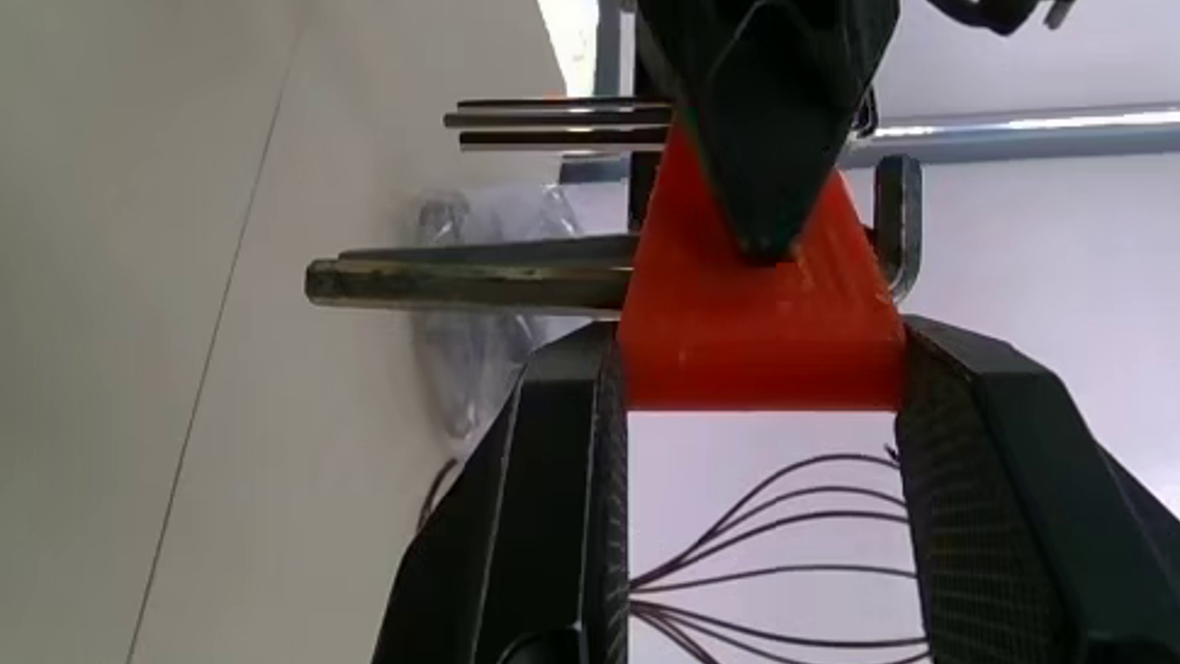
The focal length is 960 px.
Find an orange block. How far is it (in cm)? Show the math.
Pixel: (767, 307)
Edge pixels: (633, 267), (879, 267)
Size in the image = 879 - 633 = 246 px
Actual size ≈ 2.5 cm
Distance from the camera = focal length * actual size / size in the image = 960 * 2.5 / 246 = 9.8 cm
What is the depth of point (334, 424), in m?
0.418
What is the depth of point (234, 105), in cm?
35.7
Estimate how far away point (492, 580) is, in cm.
6.4
